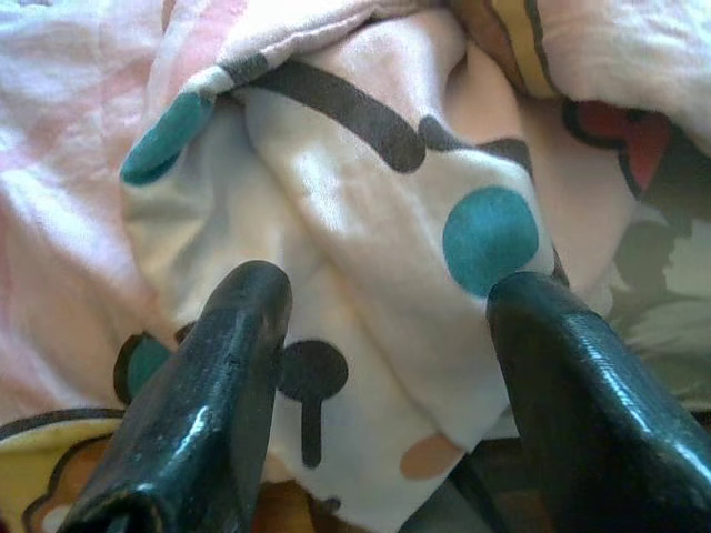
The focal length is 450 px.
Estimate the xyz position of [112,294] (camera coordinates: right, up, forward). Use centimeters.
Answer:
(-6.5, -0.8, 11.9)

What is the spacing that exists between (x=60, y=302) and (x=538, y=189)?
13.7 cm

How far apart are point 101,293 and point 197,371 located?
2.96 inches

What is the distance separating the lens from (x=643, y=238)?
0.15m

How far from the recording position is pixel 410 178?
103mm

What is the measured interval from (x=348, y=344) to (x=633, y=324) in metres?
0.13

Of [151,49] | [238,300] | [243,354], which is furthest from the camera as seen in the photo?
[151,49]

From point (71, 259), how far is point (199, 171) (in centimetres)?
5.1

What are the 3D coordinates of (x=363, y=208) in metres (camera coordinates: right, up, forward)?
(0.002, 0.014, 0.105)

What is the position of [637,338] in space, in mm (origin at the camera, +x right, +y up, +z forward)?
(116, -30, 182)

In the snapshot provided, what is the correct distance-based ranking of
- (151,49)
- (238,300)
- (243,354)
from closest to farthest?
(243,354), (238,300), (151,49)

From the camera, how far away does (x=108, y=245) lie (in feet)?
0.40

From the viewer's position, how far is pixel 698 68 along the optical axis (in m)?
0.10

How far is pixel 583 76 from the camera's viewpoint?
0.10 metres

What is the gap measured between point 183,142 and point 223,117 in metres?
0.01

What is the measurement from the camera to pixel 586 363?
0.211ft

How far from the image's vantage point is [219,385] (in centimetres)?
6.1

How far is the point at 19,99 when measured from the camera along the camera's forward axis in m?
0.15

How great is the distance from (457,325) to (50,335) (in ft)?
0.38

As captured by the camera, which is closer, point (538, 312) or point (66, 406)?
point (538, 312)

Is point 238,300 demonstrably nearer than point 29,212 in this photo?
Yes

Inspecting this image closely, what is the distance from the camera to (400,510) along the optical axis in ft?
0.43

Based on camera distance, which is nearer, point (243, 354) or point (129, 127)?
point (243, 354)
